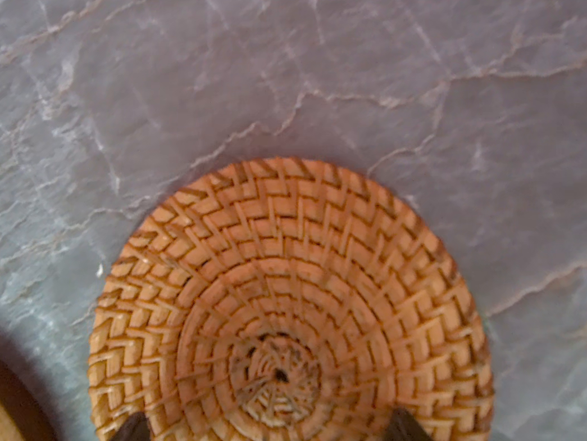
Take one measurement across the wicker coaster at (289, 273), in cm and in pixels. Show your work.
Real size ≈ 10.6 cm
Edges: (89, 362), (490, 362)
Size in the image = 490 − 89 = 401 px
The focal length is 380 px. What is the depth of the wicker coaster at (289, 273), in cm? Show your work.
Distance from the camera = focal length × real size ÷ size in the image = 380 × 10.6 ÷ 401 = 10.0 cm
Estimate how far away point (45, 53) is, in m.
0.120
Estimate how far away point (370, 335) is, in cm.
9.8
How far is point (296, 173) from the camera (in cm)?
10.3
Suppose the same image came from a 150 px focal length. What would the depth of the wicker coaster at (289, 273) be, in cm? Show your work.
Distance from the camera = focal length × real size ÷ size in the image = 150 × 10.6 ÷ 401 = 4.0 cm
